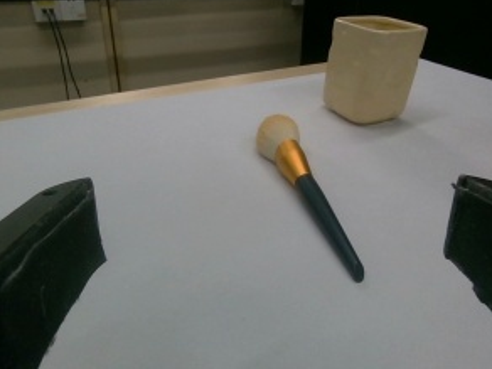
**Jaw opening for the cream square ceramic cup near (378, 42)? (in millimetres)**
About 97 mm across.

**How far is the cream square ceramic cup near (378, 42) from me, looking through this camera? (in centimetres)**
Looks like 37.7 cm.

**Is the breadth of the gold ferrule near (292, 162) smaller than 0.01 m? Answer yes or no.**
no

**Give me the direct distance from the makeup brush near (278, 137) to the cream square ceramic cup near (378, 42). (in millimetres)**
It's about 153 mm.

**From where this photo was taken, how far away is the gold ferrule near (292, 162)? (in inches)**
It's about 12.3 in away.

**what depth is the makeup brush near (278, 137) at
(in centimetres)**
Around 33.7 cm.

